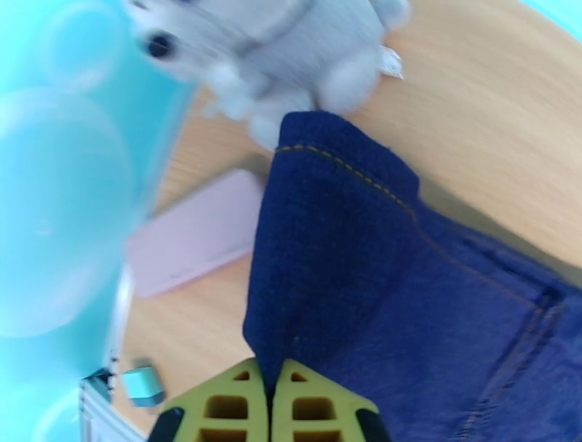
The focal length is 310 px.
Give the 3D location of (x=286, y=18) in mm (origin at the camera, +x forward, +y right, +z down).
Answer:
(132, 7, -107)

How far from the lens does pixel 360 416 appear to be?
0.185 ft

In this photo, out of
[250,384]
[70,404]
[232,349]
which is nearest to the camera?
[250,384]

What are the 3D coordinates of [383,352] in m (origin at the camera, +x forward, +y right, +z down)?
(0.221, 0.091, 0.106)

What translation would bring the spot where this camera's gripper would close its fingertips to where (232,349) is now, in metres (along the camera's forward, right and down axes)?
(0.183, -0.042, 0.072)

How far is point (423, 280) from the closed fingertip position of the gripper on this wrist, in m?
0.171

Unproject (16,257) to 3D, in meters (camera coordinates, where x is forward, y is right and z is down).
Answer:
(0.224, -0.267, 0.035)

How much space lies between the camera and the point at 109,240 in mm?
349

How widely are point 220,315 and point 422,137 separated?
0.245 meters

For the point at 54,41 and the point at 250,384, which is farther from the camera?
the point at 54,41

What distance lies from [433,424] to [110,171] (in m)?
0.434

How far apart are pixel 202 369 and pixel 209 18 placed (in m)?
0.300

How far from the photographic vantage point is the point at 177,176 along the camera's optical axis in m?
0.303

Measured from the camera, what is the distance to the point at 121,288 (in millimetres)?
384

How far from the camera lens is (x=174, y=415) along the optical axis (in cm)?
5.7

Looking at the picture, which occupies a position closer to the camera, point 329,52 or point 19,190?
point 329,52

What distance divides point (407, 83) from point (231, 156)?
0.182 m

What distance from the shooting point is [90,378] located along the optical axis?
0.360 metres

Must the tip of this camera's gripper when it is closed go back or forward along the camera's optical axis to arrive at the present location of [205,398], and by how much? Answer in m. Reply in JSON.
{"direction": "back", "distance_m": 0.024}

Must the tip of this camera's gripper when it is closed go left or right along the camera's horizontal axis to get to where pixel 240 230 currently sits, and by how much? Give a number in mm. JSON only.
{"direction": "left", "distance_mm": 29}

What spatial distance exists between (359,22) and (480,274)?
0.214 metres

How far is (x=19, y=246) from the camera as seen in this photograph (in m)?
0.226

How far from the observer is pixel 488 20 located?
206 mm

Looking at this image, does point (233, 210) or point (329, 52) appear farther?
point (233, 210)

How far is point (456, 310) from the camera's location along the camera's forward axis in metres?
0.206

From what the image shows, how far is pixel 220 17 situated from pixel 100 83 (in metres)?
0.219

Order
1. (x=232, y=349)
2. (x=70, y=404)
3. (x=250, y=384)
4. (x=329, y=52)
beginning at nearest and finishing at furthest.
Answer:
(x=250, y=384)
(x=329, y=52)
(x=232, y=349)
(x=70, y=404)
